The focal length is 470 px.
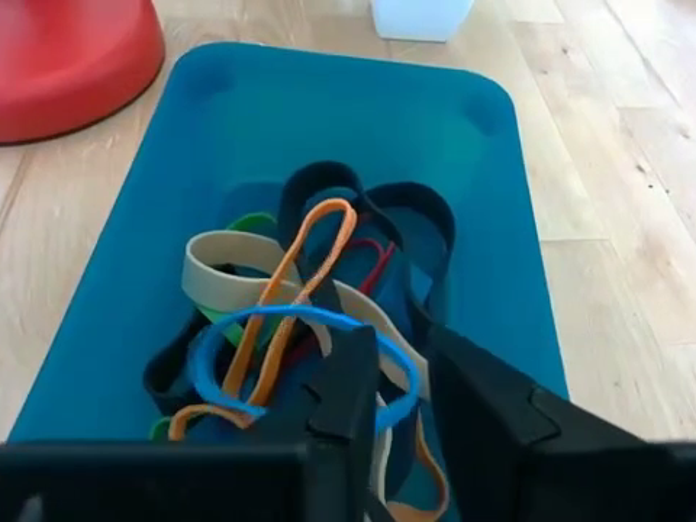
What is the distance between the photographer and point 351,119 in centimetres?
20.5

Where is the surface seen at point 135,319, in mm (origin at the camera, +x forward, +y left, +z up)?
(147, 66, -18)

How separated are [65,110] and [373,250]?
0.169 m

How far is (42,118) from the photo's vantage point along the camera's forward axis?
0.228m

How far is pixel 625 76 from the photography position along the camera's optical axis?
1.029 ft

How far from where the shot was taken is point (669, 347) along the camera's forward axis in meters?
0.201

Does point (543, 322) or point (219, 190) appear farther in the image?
point (219, 190)

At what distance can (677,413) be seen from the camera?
18.4 cm

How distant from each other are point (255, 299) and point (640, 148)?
0.809 ft

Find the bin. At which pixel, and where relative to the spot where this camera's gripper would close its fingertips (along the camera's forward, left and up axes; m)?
(164, 203), offset (0.055, 0.076, 0.039)

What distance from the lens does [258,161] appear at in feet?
0.732

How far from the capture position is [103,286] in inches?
5.12

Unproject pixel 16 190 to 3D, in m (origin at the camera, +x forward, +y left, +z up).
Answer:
(0.218, 0.153, 0.033)

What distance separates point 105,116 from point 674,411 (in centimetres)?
30.1

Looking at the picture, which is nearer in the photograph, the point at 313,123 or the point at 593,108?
the point at 313,123

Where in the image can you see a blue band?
(225,348)

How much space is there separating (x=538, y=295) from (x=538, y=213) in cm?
11.9

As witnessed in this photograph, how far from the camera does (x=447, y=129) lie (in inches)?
8.10

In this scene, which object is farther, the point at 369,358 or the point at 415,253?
the point at 415,253
